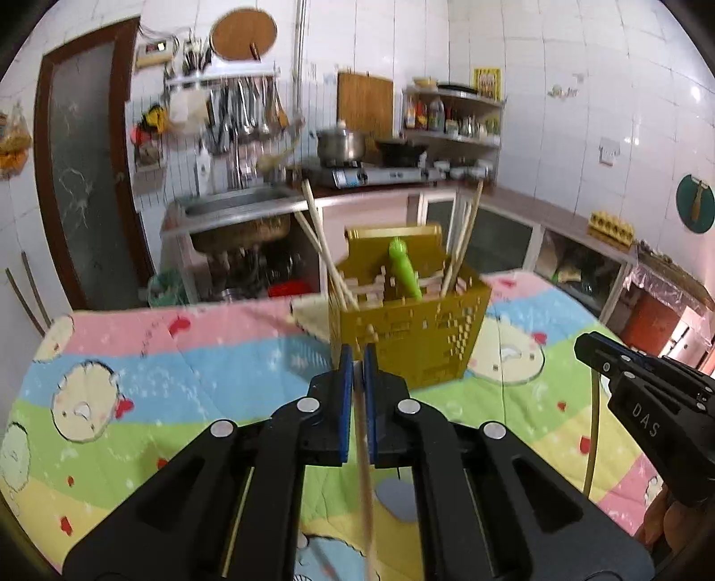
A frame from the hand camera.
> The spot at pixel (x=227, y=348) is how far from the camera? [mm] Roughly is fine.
326 millimetres
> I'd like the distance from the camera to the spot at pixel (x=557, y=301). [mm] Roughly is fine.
417 millimetres
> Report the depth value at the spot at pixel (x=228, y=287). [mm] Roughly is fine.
1316 millimetres
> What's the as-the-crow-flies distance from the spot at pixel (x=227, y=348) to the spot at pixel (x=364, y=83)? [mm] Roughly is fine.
1752 millimetres
